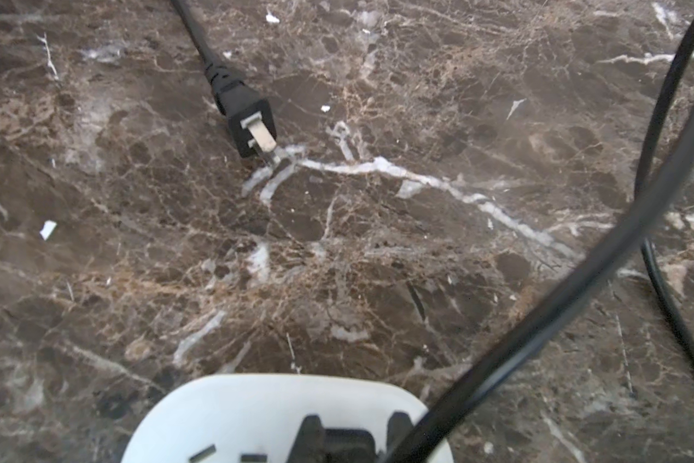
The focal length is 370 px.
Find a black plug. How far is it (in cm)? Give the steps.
Position in the image: (244, 107)
Edge pixels: (224, 116), (264, 98)
Span in the image = √((264 − 224)² + (116 − 98)²) = 44 px
Real span ≈ 1.7 cm
Depth = focal length × real span ÷ span in the image = 370 × 1.7 ÷ 44 = 14.3 cm
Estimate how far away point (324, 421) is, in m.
0.11
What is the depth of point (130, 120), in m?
0.17
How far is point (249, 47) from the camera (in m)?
0.18
